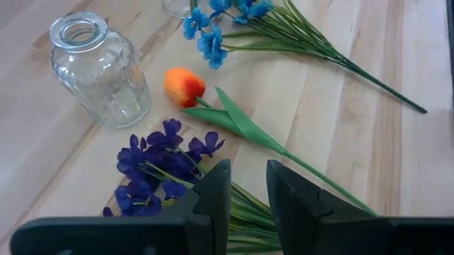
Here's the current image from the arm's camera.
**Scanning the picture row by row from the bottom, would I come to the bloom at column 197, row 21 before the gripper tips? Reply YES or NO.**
NO

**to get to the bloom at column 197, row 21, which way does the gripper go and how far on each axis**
Left 4.5 centimetres, then up 8.1 centimetres, then forward 17.4 centimetres

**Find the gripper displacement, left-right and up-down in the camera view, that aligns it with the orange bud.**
Left 5.5 centimetres, then up 1.9 centimetres

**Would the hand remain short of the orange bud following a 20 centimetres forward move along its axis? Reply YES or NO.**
NO

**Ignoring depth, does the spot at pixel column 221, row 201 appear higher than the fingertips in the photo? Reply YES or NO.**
NO

